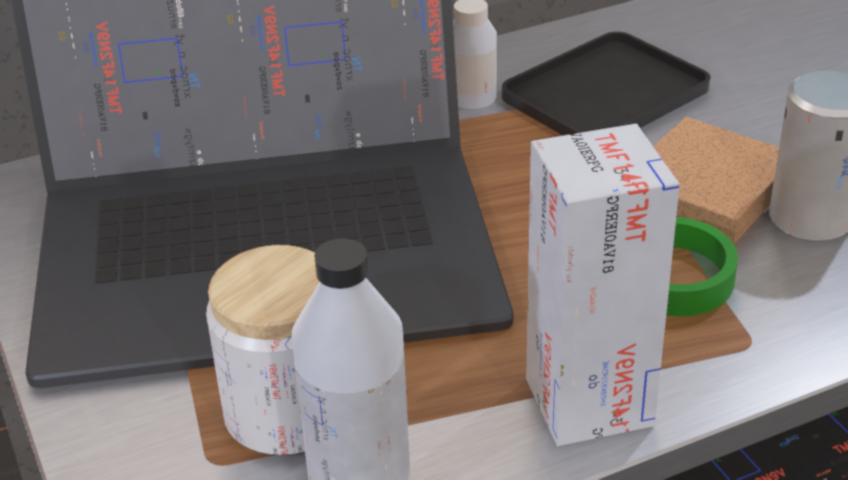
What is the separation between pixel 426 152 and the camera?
1.167 m

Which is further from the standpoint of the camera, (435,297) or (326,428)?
(435,297)

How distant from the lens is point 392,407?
2.647 ft

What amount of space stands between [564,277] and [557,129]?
41.5 centimetres

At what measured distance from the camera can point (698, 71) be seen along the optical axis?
1267 millimetres

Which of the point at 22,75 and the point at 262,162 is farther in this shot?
the point at 22,75

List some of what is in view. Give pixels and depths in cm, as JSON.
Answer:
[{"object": "jar", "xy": [260, 344], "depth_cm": 84.0}, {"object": "bottle", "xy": [474, 54], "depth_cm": 121.1}]

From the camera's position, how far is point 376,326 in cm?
77.6

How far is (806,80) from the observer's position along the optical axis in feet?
3.386

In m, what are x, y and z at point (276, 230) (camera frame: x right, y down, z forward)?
(-0.119, -0.008, 1.082)

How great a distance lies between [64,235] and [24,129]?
37.6 cm

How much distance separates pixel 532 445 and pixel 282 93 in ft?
1.310

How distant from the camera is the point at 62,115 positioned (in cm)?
111.5

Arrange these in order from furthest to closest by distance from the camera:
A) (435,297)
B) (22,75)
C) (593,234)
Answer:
(22,75), (435,297), (593,234)

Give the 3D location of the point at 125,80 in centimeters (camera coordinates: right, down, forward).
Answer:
(-24.7, -13.2, 111.2)

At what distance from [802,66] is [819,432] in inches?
26.25

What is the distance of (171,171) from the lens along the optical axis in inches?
45.12

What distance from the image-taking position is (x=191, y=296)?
3.345 ft
